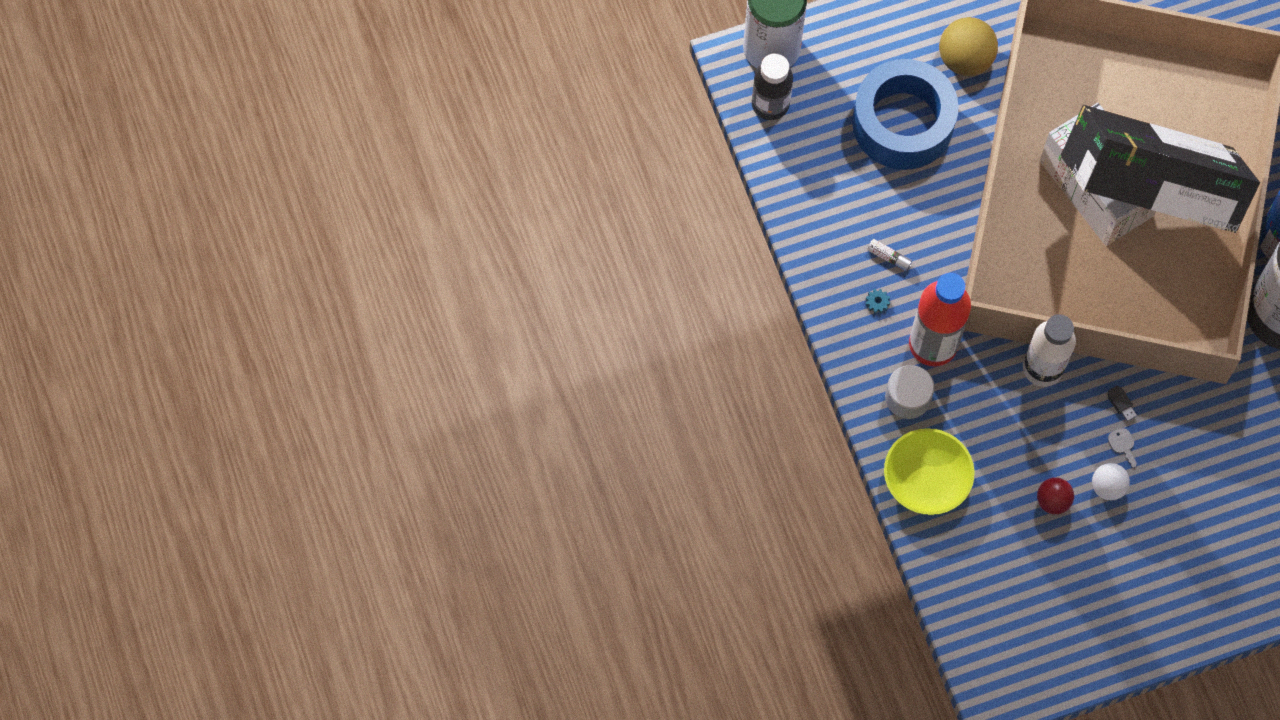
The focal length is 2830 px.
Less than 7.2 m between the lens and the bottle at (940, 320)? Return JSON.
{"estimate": true}
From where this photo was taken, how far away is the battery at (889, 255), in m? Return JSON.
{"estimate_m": 3.14}
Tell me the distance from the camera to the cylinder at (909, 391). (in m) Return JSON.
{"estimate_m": 3.06}
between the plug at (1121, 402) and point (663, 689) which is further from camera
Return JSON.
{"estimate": "point (663, 689)"}
